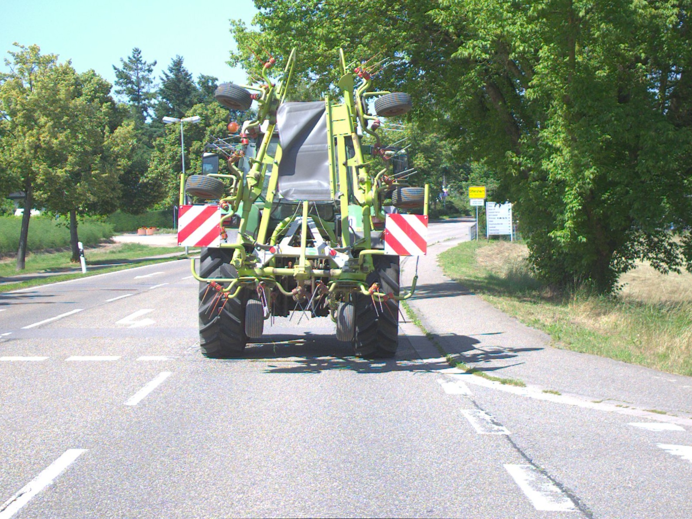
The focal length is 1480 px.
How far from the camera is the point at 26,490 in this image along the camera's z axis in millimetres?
8413

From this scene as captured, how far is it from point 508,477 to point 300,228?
7.54 m

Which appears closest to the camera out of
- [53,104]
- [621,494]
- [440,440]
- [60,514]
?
[60,514]

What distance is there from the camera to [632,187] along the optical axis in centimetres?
2608

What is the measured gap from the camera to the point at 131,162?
194 feet

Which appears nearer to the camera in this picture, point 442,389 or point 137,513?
point 137,513

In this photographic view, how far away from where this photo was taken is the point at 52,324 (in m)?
22.4

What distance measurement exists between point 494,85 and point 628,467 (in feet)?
80.4

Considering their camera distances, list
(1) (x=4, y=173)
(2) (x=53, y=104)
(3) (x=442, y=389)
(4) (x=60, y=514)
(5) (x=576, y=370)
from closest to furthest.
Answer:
(4) (x=60, y=514) < (3) (x=442, y=389) < (5) (x=576, y=370) < (1) (x=4, y=173) < (2) (x=53, y=104)

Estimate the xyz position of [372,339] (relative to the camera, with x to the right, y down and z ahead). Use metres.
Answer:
(0.30, 0.89, 16.67)

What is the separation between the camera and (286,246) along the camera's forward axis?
15.0m

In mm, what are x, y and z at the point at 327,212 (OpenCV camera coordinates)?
(-186, -473, 15081)

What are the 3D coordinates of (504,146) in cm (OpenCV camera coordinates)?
(333, -235, 3108)

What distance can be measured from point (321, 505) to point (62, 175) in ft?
164

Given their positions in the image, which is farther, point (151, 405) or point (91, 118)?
point (91, 118)

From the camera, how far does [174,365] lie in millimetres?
15866

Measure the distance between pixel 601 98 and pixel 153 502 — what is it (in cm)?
1782

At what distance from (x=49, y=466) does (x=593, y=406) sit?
5.36 meters

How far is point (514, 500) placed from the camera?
8.13 meters

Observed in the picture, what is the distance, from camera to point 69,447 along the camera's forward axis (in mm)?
10081

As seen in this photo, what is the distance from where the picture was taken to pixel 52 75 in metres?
56.4

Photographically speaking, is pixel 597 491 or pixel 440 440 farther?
pixel 440 440

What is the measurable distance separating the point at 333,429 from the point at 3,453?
2.46m
